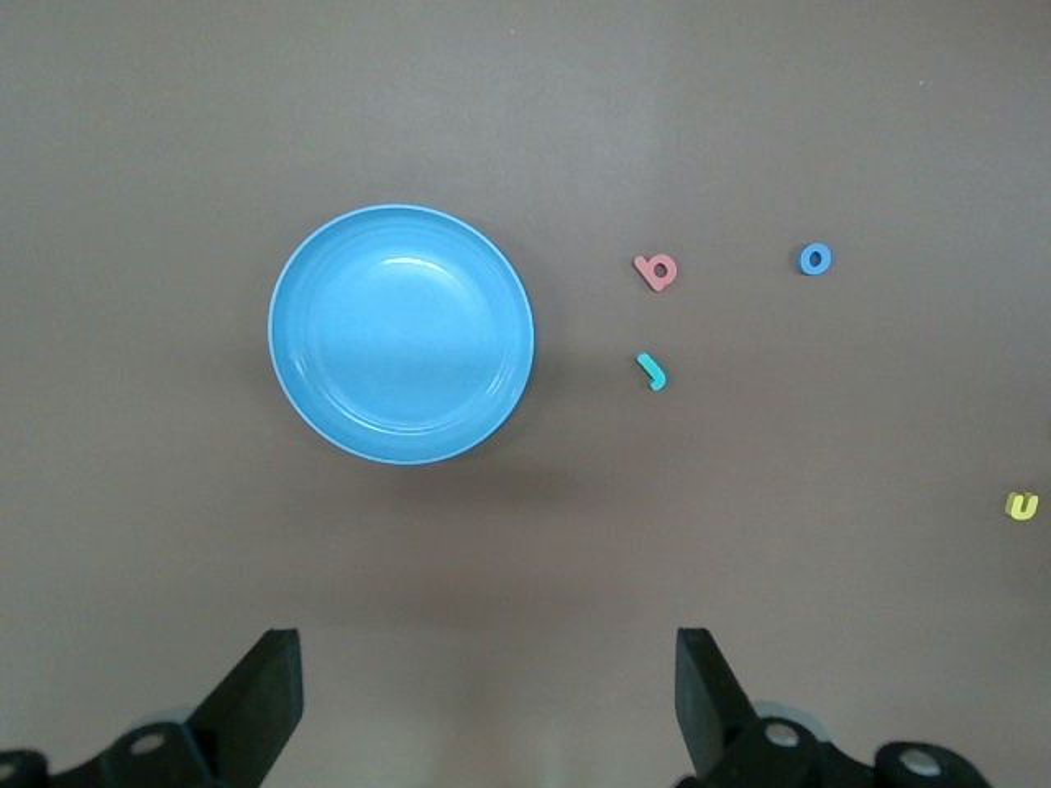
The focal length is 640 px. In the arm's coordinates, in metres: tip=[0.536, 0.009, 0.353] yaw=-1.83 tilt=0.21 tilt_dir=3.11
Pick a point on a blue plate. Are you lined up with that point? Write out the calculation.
Blue plate: pixel (403, 319)
Spot straight below the gripper: (495, 353)
Offset right in the picture ≈ -0.071 m
Offset up in the picture ≈ 0.029 m
Picture right, in the arm's axes = (cos(yaw), sin(yaw)) = (cos(-1.83), sin(-1.83)) = (-0.256, -0.967)
Picture up, in the arm's axes = (-sin(yaw), cos(yaw)) = (0.967, -0.256)
Move = offset right × picture right + offset up × picture up = -0.071 × (-0.256, -0.967) + 0.029 × (0.967, -0.256) = (0.046, 0.061) m
Goal = tip + move = (0.536, 0.009) + (0.046, 0.061) = (0.582, 0.070) m
Distance to move = √(0.046² + 0.061²) = 0.076 m
Lined up (within 0.02 m)? 0.076 ≥ 0.02, so no
